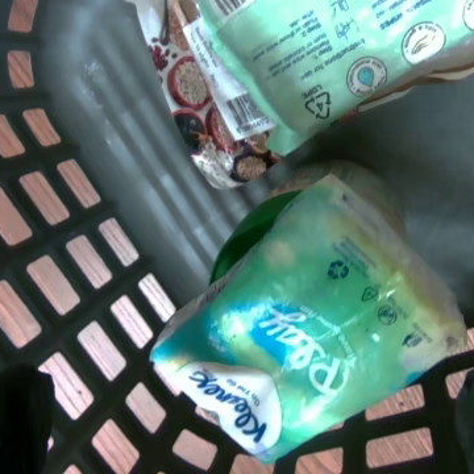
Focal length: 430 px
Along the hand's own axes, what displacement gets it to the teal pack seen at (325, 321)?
right: 0.019 m; up: 0.008 m; forward: 0.015 m
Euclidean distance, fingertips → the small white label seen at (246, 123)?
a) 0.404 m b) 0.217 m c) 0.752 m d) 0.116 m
d
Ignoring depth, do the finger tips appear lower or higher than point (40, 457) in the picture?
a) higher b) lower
a
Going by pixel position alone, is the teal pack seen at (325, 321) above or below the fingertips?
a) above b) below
a
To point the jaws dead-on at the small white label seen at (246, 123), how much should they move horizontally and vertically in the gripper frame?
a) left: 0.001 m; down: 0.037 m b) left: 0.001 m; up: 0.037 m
b
